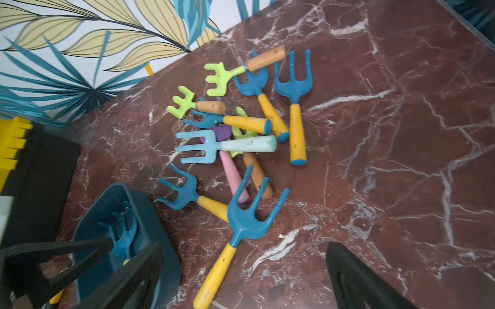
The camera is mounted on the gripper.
Question: Is the pink handle to the gripper's left or to its right?
Answer: left

Question: Give the along-axis distance from the fingertip plane to the pink handle. In cm, please.
Answer: 20.0

